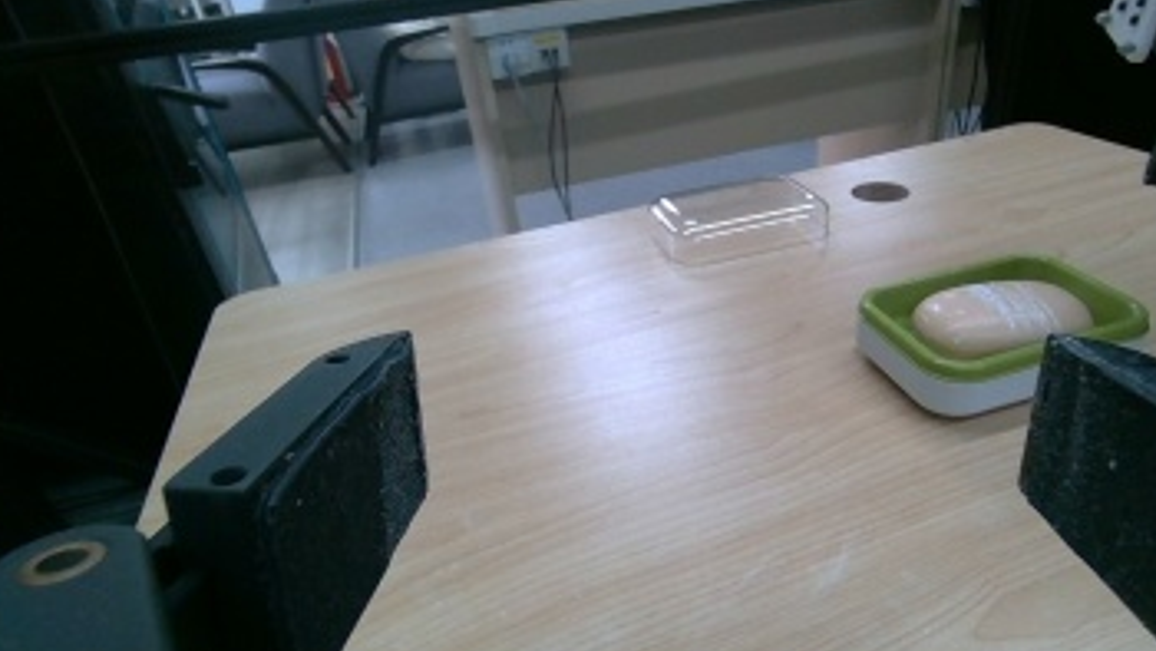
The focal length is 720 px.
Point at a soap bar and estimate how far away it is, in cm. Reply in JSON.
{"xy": [979, 318], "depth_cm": 37.3}
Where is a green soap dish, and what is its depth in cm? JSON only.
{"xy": [959, 384], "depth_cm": 34.7}
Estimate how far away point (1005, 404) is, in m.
0.357
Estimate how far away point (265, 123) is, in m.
2.615
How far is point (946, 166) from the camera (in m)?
0.655
